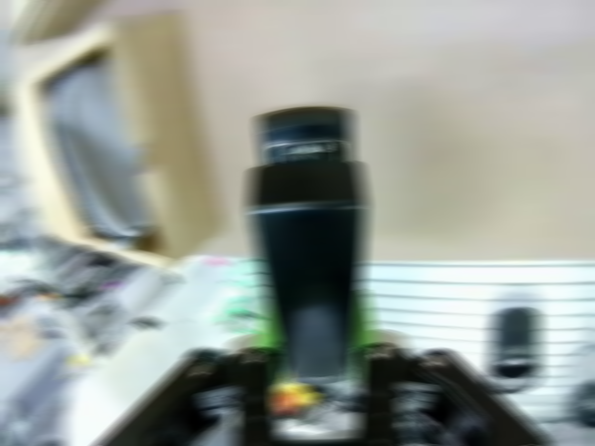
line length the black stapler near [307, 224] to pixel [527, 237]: 23 centimeters.
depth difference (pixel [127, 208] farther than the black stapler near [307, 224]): 25 centimeters.
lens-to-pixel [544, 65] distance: 16 centimeters.
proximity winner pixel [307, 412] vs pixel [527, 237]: Pixel [527, 237].
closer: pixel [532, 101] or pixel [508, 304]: Pixel [532, 101].
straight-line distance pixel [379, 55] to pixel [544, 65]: 12 centimeters.
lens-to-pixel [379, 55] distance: 21 centimeters.
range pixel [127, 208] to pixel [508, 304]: 51 centimeters.
